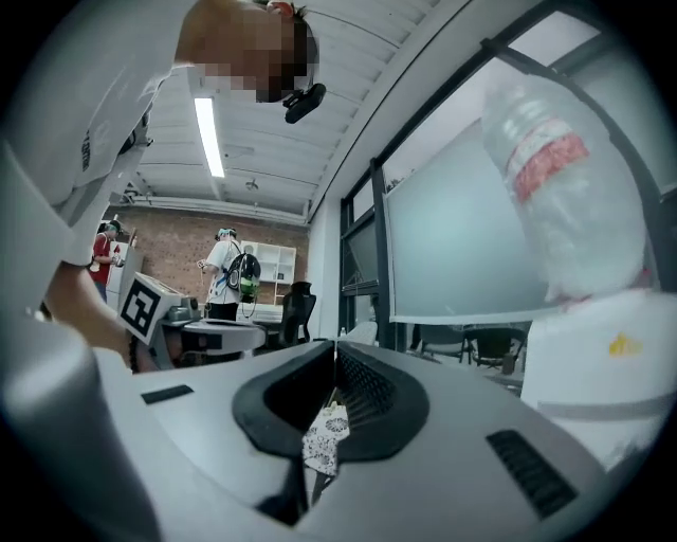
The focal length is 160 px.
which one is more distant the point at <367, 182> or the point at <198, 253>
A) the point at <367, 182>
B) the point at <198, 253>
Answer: B
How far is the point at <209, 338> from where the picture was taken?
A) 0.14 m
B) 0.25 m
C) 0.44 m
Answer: A
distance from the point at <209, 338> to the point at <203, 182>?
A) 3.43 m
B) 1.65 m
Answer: A
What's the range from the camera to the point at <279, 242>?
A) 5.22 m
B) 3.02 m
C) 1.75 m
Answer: B
